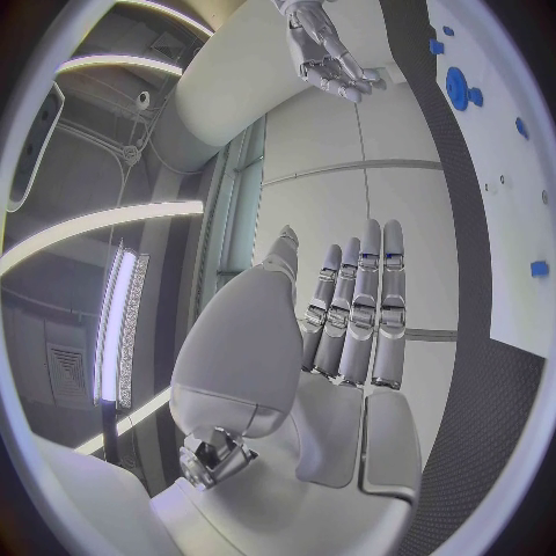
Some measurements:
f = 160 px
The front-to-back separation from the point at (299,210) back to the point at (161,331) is 39 cm.
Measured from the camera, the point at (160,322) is 141 cm away.
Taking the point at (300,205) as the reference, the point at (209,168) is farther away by 53 cm.
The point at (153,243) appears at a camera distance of 132 cm.
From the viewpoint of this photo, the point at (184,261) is 154 cm away.
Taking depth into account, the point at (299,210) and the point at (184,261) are 131 cm apart.
